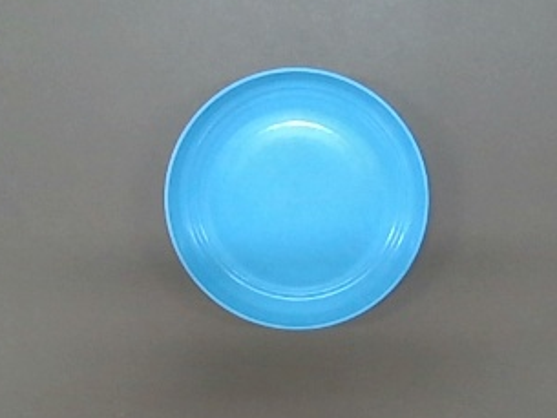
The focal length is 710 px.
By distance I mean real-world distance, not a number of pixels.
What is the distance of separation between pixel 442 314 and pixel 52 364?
1.069ft

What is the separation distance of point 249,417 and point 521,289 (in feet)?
0.800

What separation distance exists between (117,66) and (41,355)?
248 millimetres

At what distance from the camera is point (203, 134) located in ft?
1.763

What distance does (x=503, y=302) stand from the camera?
0.557 metres

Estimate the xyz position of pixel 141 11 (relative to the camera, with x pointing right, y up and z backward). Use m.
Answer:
(-0.104, 0.148, -0.540)

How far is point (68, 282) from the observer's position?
0.577 metres

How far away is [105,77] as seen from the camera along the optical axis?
54.9 centimetres

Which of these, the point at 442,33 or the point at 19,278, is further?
the point at 19,278

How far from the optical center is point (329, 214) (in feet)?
1.804

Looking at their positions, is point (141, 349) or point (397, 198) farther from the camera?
point (141, 349)

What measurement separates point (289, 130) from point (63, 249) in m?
0.207

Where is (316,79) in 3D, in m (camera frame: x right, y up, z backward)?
(0.028, 0.094, -0.523)

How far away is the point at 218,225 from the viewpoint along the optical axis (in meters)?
0.555

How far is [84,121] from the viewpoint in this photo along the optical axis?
0.556 meters

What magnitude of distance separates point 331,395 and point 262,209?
6.50 inches

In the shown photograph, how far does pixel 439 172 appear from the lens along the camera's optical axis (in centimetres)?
54.5

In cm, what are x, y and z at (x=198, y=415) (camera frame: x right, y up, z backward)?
(-6.8, -17.4, -58.7)

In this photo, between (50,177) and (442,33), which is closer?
(442,33)

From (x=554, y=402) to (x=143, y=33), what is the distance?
0.437m

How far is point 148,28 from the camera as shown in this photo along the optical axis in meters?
0.542
